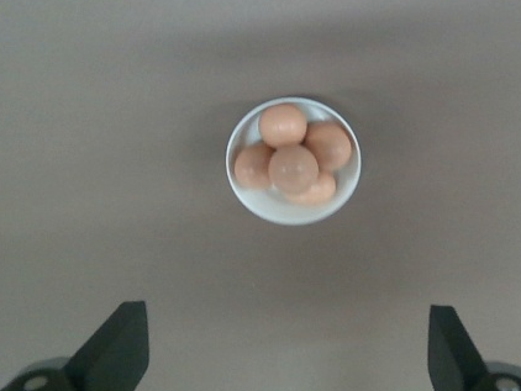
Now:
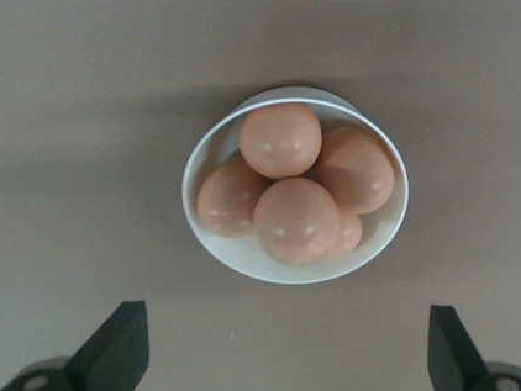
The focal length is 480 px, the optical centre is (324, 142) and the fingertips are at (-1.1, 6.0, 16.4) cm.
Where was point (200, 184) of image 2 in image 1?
[236, 155]
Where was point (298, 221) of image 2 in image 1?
[293, 162]
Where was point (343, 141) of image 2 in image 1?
[321, 126]
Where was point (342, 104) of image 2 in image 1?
[323, 106]
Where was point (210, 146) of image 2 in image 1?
[241, 134]
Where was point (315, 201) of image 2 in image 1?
[302, 154]
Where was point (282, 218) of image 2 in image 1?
[284, 161]
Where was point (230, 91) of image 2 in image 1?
[252, 104]
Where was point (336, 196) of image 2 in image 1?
[316, 156]
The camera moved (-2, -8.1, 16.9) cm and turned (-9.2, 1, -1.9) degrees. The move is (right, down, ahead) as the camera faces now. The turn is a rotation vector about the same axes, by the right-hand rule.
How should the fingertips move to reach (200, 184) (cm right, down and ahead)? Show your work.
Same point in image 1: (236, 155)
Lens distortion: small
With the camera's turn undone = (236, 155) rotated by (9.2, -1, 1.9) degrees = (227, 74)
Parallax in y = 74 - 184 = -110 px
Pixels from centre = 74 - 142 = -68 px
Depth = (focal length × move down - pixels from centre × move ahead) / parallax = (480 × (-8.1) - (-68) × 16.9) / (-110) = (-3888 - (-1149.2)) / (-110) = -2738.8 / (-110) = 24.9 cm
Right of the camera = (x - centre x) × depth / focal length = (200 - 324) × 24.9 / 480 = -6.4 cm
Down from the camera = (y - centre y) × depth / focal length = (184 - 142) × 24.9 / 480 = 2.2 cm
From the fingertips = (right, down, depth) - fingertips = (-6.4, 2.2, 24.9) - (-1.1, 6.0, 16.4) = (-5.3, -3.8, 8.5) cm
If I closed now, would that point be between the fingertips? no
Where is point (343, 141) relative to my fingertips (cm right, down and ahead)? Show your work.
Same point in image 1: (321, 126)
Lens distortion: small
With the camera's turn undone = (321, 126) rotated by (9.2, -1, 1.9) degrees = (314, 48)
Parallax in y = 48 - 141 = -93 px
Pixels from centre = 48 - 142 = -94 px
Depth = (focal length × move down - pixels from centre × move ahead) / parallax = (480 × (-8.1) - (-94) × 16.9) / (-93) = (-3888 - (-1588.6)) / (-93) = -2299.4 / (-93) = 24.7 cm
Right of the camera = (x - centre x) × depth / focal length = (343 - 324) × 24.7 / 480 = 1.0 cm
Down from the camera = (y - centre y) × depth / focal length = (141 - 142) × 24.7 / 480 = -0.1 cm
From the fingertips = (right, down, depth) - fingertips = (1.0, -0.1, 24.7) - (-1.1, 6.0, 16.4) = (2.1, -6.1, 8.3) cm
If I closed now, would that point be between the fingertips? no
